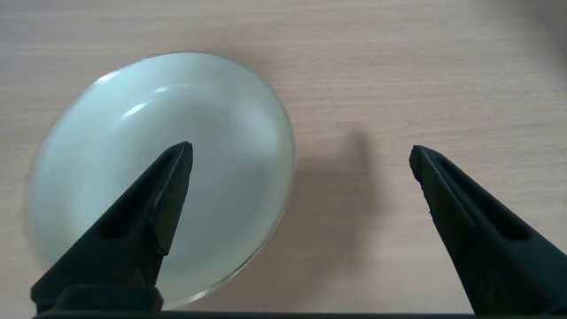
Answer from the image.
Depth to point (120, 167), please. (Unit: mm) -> In camera coordinates, point (120, 167) has a depth of 191 millimeters.
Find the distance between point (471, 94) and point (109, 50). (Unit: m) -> In the real scene, point (471, 94) and point (109, 50) are separated by 0.271 meters, point to point.
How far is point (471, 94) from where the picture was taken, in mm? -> Point (471, 94) is at a depth of 184 millimeters.
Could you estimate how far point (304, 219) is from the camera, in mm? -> In camera coordinates, point (304, 219) has a depth of 168 millimeters.
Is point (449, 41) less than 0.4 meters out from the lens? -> Yes.
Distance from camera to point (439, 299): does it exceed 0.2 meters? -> No.
